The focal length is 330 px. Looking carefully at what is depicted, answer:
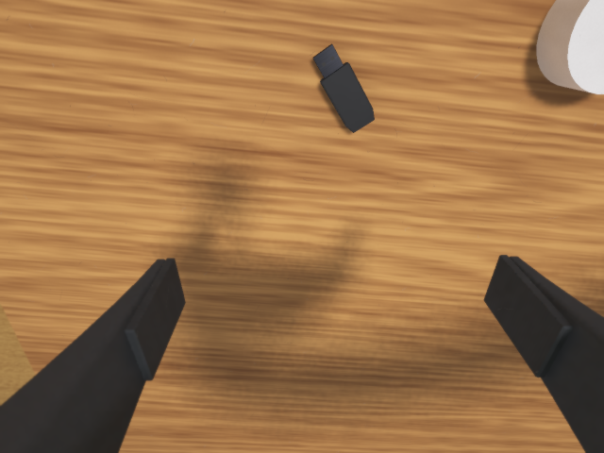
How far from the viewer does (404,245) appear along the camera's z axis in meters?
0.243

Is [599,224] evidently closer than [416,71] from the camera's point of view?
No

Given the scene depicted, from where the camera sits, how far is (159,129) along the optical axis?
199mm

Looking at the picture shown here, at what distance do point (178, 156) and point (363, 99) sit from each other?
0.383ft

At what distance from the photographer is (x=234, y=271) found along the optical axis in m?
0.255

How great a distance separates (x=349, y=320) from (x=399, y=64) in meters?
0.197

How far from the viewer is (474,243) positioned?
0.243 m

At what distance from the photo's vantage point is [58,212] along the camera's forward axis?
8.96 inches

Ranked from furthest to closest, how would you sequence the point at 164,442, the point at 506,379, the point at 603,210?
1. the point at 164,442
2. the point at 506,379
3. the point at 603,210

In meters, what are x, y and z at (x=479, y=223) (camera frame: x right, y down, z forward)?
(0.125, -0.002, 0.234)

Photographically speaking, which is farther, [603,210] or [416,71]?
[603,210]

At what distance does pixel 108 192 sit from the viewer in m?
0.220

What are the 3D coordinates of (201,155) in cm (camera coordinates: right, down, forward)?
(-6.3, -4.4, 20.7)

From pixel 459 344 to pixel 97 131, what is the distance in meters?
0.327

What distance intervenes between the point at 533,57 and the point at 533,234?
0.398 ft

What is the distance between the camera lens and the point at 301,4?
16.7cm

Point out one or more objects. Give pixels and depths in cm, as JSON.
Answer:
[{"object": "plug", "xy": [343, 90], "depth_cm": 18.0}]

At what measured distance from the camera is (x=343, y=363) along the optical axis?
31.2 centimetres
